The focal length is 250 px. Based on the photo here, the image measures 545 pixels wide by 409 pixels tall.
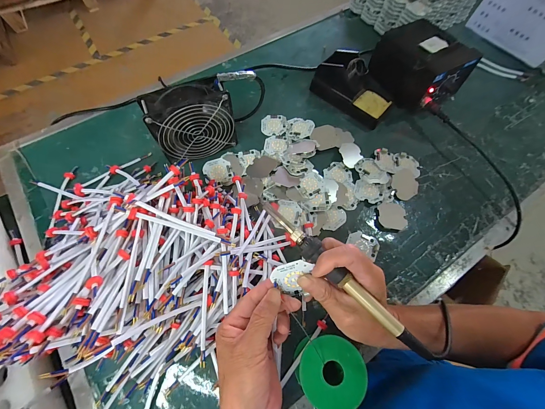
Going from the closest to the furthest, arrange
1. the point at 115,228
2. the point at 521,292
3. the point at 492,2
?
the point at 115,228 < the point at 492,2 < the point at 521,292

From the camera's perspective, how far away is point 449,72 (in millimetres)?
418

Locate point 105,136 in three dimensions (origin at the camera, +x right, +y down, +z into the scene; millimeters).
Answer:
(-300, -123, 444)

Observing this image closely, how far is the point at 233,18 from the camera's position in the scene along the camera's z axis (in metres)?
1.783

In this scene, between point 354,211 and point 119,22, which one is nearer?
point 354,211

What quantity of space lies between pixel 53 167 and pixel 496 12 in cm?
93.4

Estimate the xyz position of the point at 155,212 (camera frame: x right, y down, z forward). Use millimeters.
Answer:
(-136, 10, 288)

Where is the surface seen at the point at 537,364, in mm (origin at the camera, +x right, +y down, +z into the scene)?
(247, 149, 230)

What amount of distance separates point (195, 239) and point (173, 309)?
82 mm

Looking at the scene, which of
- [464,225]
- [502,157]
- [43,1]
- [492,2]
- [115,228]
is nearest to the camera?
[115,228]

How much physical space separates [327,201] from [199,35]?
5.796 feet

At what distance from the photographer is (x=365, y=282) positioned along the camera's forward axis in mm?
228

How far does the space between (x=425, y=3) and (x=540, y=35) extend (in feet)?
0.785

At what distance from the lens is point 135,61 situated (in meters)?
1.581

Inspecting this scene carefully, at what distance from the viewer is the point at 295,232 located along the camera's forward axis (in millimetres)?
249

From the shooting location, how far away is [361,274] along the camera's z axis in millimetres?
227

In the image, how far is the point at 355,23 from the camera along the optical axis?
60.0cm

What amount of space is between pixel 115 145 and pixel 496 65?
0.826 m

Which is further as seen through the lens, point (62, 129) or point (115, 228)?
point (62, 129)

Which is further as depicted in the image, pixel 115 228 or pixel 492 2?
pixel 492 2

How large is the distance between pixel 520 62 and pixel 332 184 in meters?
0.527

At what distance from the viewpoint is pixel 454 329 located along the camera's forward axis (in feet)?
0.878

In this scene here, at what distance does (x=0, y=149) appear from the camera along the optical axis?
42.4 centimetres
